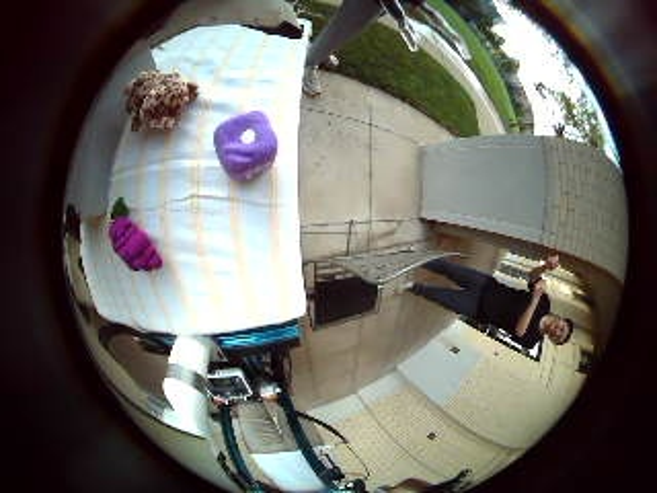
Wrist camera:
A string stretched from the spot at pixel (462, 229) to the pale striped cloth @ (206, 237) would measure 70.8 inches.
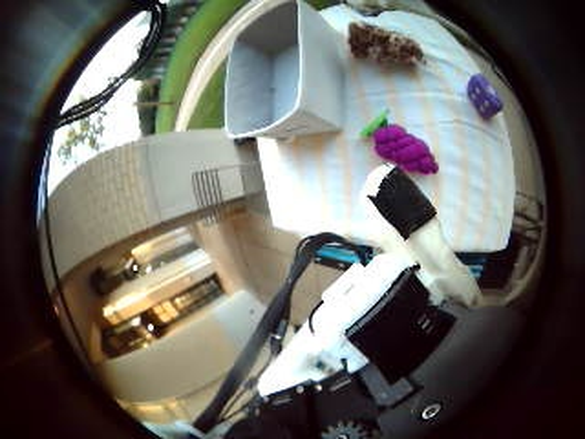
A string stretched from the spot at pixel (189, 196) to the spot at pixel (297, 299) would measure 82.2 inches.
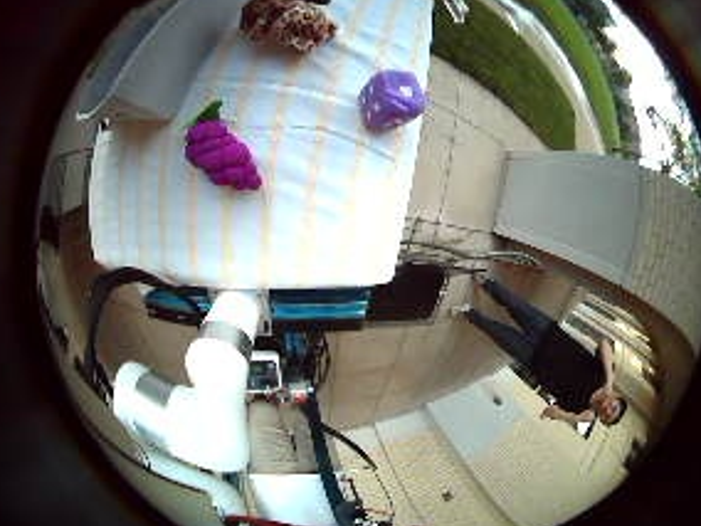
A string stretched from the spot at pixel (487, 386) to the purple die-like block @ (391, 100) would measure 169.5 inches.
